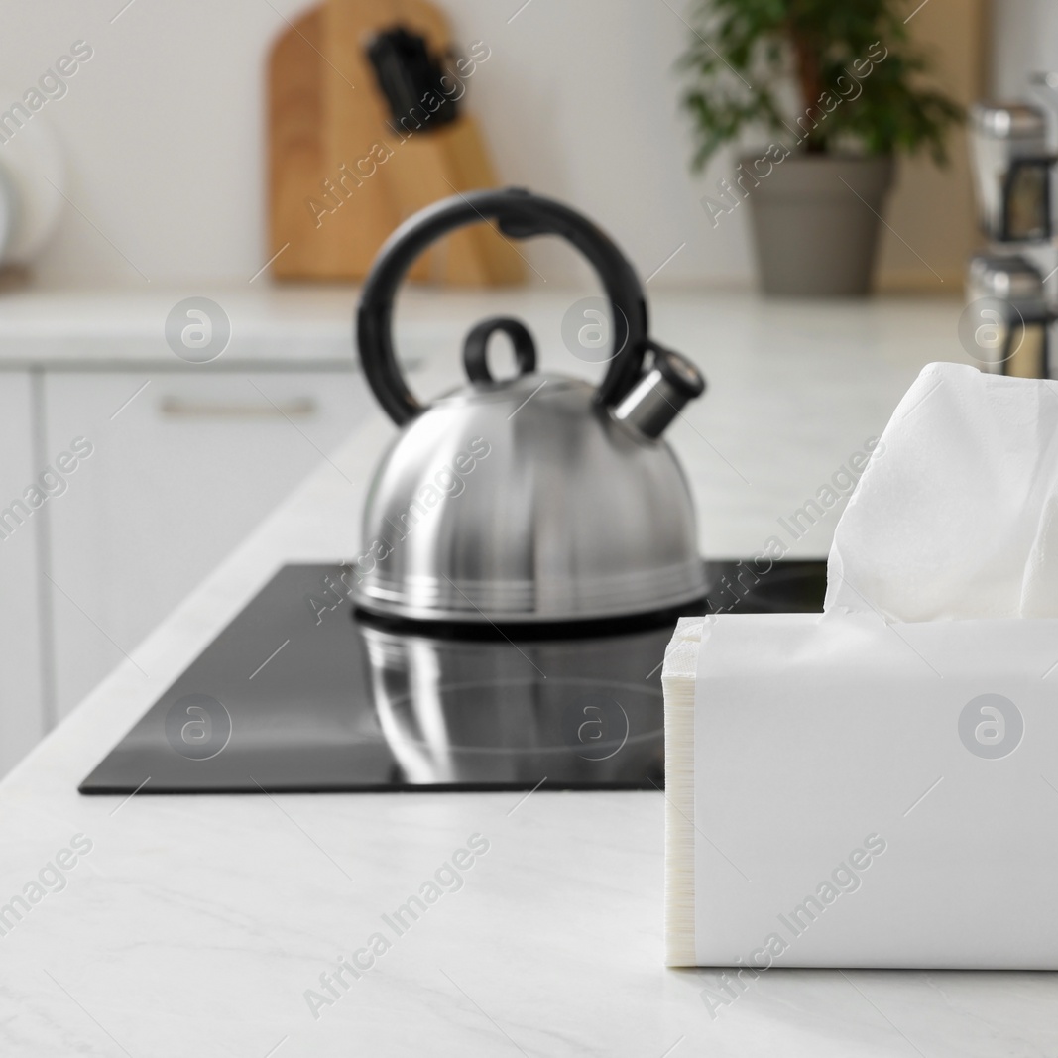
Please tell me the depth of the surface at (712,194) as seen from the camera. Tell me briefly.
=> The surface at (712,194) is at a depth of 257.1 centimetres.
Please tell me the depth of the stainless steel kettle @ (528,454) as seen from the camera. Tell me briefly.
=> The stainless steel kettle @ (528,454) is at a depth of 118.1 centimetres.
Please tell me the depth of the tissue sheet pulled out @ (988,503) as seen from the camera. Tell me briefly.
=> The tissue sheet pulled out @ (988,503) is at a depth of 83.3 centimetres.
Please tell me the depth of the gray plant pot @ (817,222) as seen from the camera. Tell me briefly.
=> The gray plant pot @ (817,222) is at a depth of 238.8 centimetres.
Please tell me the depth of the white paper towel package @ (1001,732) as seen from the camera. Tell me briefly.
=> The white paper towel package @ (1001,732) is at a depth of 79.7 centimetres.
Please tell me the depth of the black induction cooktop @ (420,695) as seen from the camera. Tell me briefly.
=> The black induction cooktop @ (420,695) is at a depth of 106.8 centimetres.
